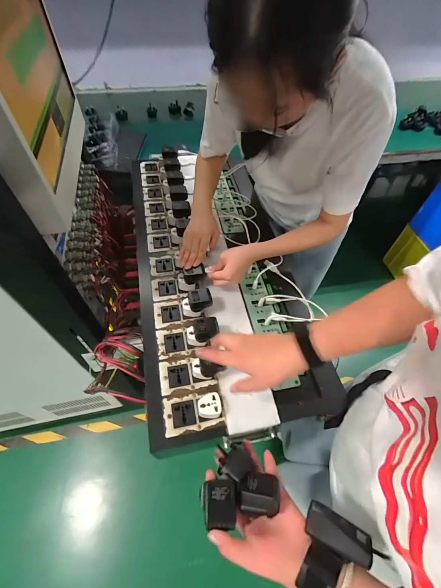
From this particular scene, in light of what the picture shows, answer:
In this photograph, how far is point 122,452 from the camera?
1.202 meters

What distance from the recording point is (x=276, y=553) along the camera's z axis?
0.308 m

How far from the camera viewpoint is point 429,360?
0.809ft

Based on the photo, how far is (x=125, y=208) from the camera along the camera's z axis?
102.7cm

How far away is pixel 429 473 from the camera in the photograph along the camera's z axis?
0.681ft

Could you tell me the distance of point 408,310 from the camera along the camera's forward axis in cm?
34.4

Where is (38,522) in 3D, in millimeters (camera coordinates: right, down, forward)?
(-703, 885, 1061)

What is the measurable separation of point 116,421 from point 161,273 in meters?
0.844

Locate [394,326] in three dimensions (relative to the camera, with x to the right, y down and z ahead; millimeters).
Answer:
(221, 41, 347)

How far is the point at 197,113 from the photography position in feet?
4.242

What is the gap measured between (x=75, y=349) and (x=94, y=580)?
0.886 meters

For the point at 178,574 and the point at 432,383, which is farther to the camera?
the point at 178,574

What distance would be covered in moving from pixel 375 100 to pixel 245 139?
9.21 inches

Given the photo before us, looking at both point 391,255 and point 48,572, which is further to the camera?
point 391,255

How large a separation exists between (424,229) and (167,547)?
1803 mm

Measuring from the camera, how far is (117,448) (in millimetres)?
1206

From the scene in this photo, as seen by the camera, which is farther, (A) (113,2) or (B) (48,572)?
(A) (113,2)

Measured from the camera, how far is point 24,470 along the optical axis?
1.163 metres

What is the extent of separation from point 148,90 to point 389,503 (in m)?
1.834

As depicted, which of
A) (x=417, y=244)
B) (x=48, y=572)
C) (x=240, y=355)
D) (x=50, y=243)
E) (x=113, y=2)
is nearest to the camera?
(x=240, y=355)

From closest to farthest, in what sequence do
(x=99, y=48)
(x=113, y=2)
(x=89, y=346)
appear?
(x=89, y=346) → (x=113, y=2) → (x=99, y=48)

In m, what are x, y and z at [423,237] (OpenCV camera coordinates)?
(1.014, -0.284, 1.369)

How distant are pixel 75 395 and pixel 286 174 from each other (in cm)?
96.3
